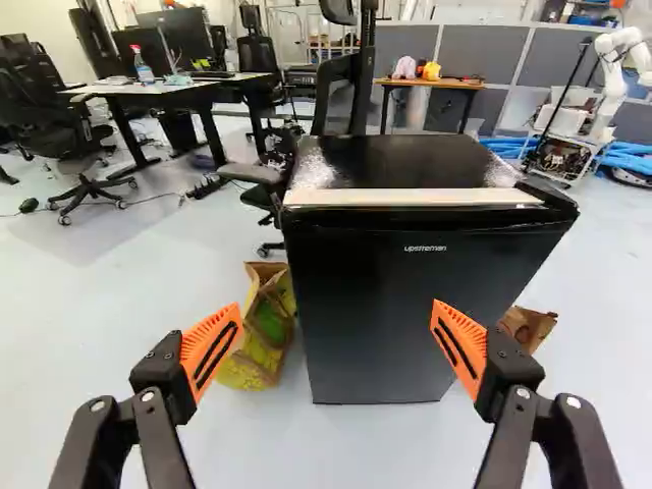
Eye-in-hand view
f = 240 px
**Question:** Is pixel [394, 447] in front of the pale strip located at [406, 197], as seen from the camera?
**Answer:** No

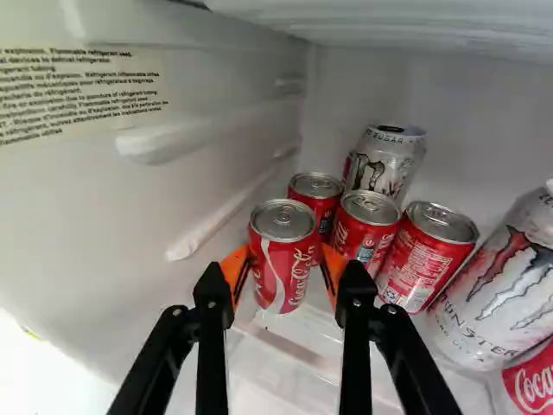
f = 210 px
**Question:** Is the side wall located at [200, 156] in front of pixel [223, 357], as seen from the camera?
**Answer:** No

